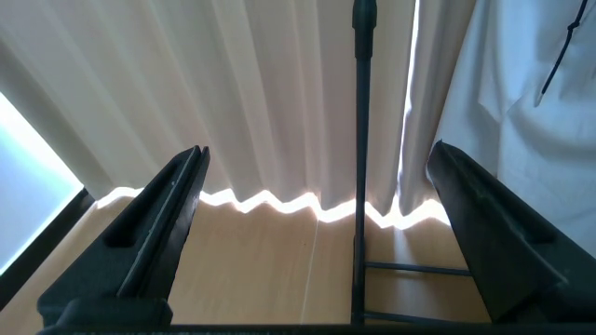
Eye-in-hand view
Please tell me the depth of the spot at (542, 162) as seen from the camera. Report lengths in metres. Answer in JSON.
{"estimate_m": 0.47}
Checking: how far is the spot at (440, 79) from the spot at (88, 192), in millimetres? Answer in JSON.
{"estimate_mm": 1419}
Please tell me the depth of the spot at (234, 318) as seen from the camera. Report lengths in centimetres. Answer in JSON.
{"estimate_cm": 101}
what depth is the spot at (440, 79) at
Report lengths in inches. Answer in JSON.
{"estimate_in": 29}
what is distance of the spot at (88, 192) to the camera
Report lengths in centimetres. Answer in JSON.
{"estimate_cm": 132}
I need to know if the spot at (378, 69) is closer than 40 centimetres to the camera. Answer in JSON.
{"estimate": false}
